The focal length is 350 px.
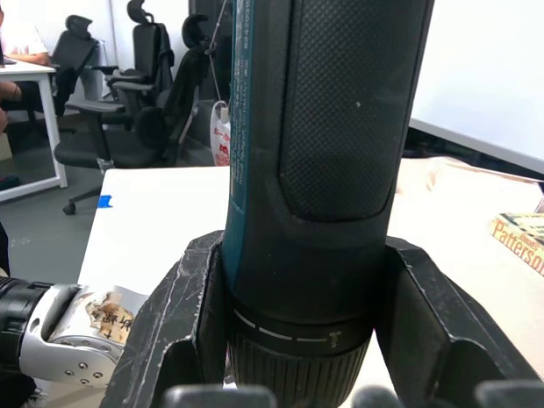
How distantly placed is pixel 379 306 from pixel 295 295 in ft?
0.076

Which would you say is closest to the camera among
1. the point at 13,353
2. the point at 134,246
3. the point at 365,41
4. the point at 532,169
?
the point at 365,41

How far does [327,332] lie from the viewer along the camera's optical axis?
2.89 inches

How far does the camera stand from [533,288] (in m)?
0.393

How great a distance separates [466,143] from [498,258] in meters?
0.594

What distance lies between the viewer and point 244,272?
0.071 metres

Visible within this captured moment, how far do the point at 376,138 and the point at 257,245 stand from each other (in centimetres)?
3.0

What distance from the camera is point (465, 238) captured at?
48.4 centimetres

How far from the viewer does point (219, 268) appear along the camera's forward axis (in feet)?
0.257

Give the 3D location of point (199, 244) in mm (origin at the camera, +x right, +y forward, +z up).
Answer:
(-17, 82, -10)

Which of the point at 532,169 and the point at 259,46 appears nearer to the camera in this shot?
the point at 259,46

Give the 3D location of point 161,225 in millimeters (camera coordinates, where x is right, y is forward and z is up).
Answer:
(-147, 460, -28)

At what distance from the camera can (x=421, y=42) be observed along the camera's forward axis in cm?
6.1

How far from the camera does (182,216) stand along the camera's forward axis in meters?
0.485

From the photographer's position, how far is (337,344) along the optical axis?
0.246 ft

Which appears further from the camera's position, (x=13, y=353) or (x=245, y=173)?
(x=13, y=353)

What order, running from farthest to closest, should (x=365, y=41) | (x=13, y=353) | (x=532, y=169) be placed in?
(x=532, y=169)
(x=13, y=353)
(x=365, y=41)

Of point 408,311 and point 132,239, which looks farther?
point 132,239

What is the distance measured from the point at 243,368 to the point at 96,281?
0.326 metres

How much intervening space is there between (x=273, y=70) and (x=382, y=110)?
2.1 cm

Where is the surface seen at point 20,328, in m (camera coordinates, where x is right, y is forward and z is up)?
(-0.146, 0.199, -0.073)

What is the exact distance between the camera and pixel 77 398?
24.6cm

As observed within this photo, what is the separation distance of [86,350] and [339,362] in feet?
0.577
